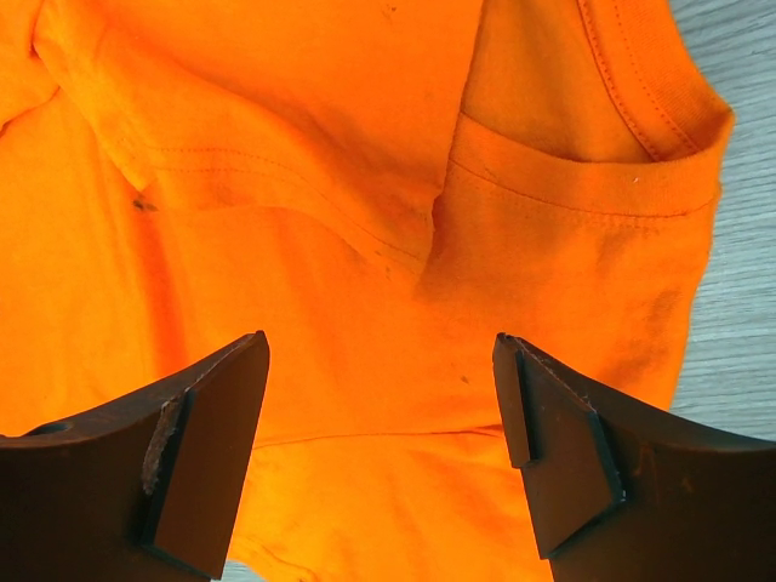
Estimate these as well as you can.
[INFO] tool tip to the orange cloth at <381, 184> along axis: 0.058 metres
